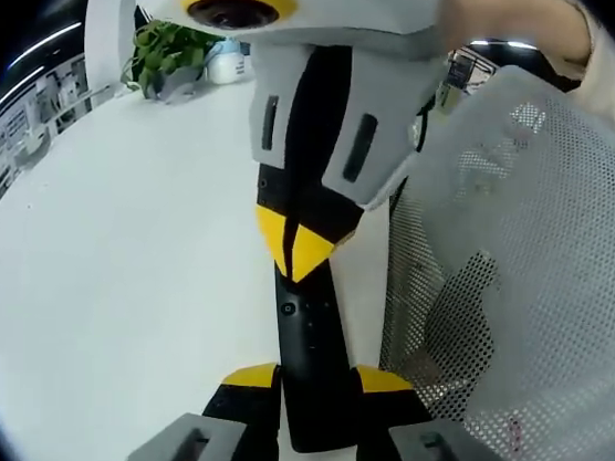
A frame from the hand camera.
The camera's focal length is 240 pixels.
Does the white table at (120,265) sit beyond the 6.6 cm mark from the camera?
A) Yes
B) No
A)
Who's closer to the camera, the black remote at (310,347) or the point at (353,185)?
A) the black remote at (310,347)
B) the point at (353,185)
B)
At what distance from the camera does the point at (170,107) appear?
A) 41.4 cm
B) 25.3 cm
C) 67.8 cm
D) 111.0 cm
A)
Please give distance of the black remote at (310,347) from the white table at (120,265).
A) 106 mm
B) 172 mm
B)
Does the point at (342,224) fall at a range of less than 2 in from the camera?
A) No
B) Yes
A)
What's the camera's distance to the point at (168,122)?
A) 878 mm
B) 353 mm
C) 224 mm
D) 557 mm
B)
